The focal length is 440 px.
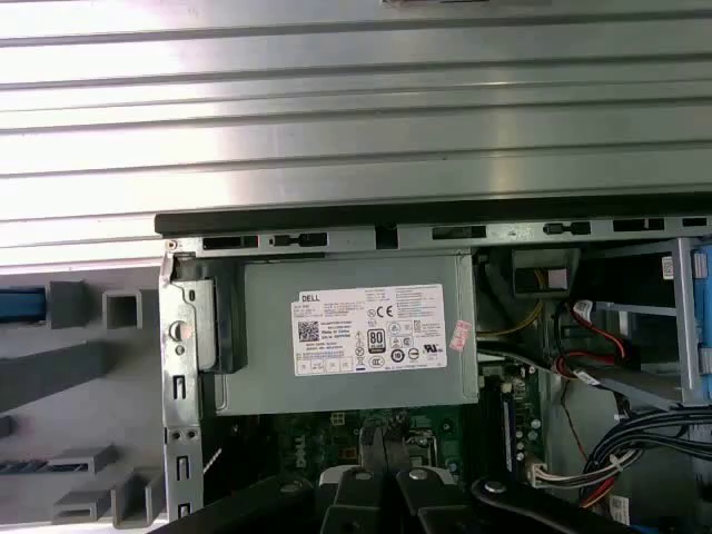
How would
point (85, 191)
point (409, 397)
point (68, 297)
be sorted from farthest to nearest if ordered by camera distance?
point (85, 191) → point (68, 297) → point (409, 397)

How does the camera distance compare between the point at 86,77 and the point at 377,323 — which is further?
the point at 86,77

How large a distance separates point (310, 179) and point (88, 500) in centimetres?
31.6

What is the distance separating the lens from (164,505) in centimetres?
34.7

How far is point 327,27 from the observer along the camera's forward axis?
1.259 feet

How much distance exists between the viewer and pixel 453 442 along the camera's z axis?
361 millimetres

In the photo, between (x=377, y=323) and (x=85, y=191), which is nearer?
(x=377, y=323)

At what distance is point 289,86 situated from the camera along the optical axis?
38.3 cm

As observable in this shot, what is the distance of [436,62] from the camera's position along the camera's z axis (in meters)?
0.385

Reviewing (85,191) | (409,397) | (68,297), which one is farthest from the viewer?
(85,191)

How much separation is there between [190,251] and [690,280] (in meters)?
0.250

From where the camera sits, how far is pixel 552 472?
0.360m

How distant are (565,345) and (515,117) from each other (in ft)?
0.655

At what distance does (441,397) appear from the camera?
0.733 feet

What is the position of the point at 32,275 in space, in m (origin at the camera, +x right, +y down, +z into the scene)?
(-0.274, 0.002, 0.371)

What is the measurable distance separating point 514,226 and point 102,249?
337mm

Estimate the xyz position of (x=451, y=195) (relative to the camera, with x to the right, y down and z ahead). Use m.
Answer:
(0.084, -0.068, 0.383)

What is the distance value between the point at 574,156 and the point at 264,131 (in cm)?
27.2

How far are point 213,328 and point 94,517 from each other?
0.252 metres

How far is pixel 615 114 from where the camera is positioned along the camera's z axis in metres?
0.386

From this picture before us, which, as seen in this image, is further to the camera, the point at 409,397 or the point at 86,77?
the point at 86,77

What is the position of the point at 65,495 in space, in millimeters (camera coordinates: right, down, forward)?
(-236, 181, 355)

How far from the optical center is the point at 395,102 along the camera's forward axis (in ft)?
1.261
